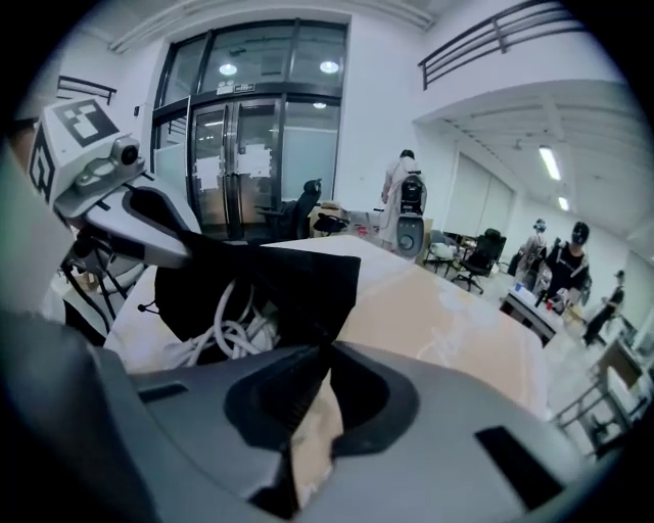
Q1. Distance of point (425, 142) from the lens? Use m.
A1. 1.96 m

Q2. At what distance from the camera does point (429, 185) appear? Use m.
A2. 2.32 m

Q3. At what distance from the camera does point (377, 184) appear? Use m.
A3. 2.24 m

